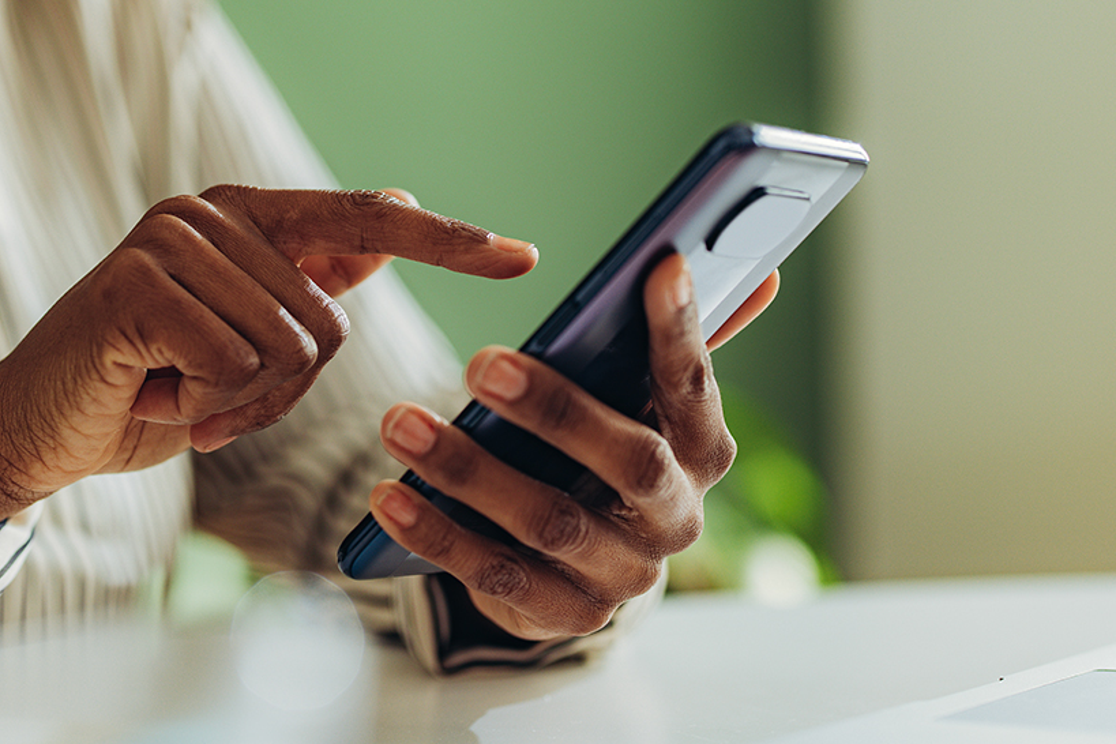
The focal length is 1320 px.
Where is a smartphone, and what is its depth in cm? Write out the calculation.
Location: (612, 320)
Opposite edges: (352, 575), (842, 139)
Apparent size = √((842 − 352)² + (575 − 139)²) = 656 px
Real size ≈ 15.5 cm
Distance = focal length × real size ÷ apparent size = 1320 × 15.5 ÷ 656 = 31.2 cm
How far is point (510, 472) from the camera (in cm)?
32.9
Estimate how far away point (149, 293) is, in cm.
32.0
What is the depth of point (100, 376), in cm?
32.7
